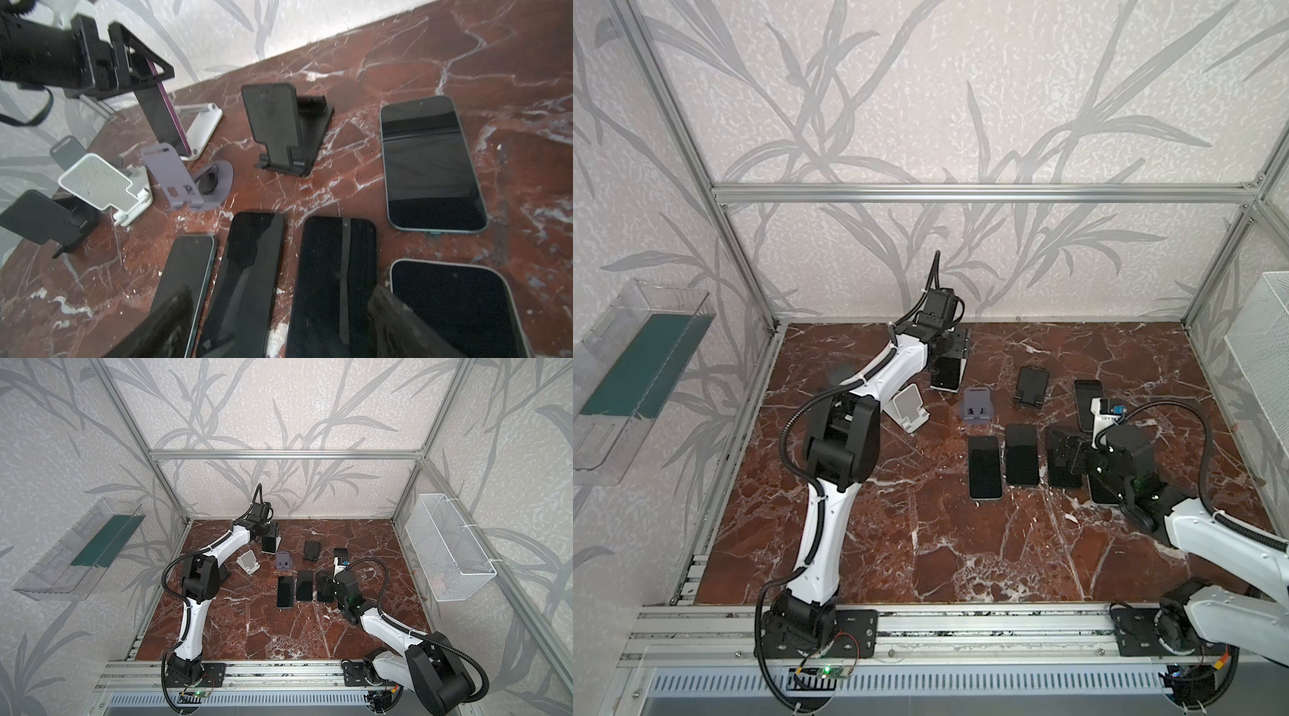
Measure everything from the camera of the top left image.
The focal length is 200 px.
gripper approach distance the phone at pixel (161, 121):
263 mm
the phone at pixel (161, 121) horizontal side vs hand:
left
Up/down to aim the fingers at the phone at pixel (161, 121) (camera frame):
up
